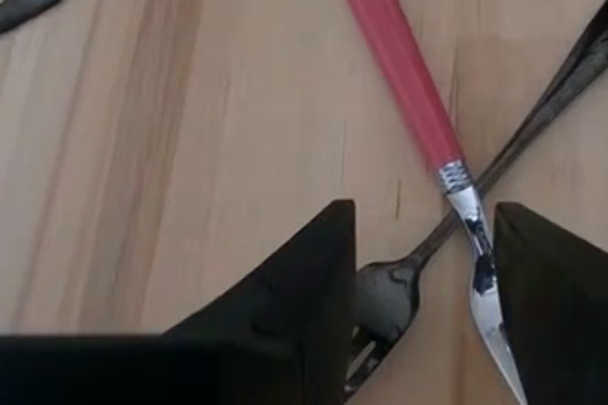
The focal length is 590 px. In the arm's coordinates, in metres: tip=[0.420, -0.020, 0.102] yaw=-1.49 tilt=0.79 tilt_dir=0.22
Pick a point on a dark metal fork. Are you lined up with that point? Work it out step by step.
Dark metal fork: at (387, 301)
Going straight down, the gripper lands at: (456, 313)
Error right in the picture ≈ -0.023 m
Error up in the picture ≈ 0.003 m
Picture right, in the arm's axes = (cos(yaw), sin(yaw)) = (cos(-1.49), sin(-1.49)) = (0.081, -0.997)
Picture up, in the arm's axes = (-sin(yaw), cos(yaw)) = (0.997, 0.081)
Move = error right × picture right + error up × picture up = -0.023 × (0.081, -0.997) + 0.003 × (0.997, 0.081) = (0.001, 0.023) m
Goal = tip + move = (0.420, -0.020) + (0.001, 0.023) = (0.421, 0.003) m
Length of the move = √(0.001² + 0.023²) = 0.023 m
Lined up (within 0.02 m)? 0.023 ≥ 0.02, so no
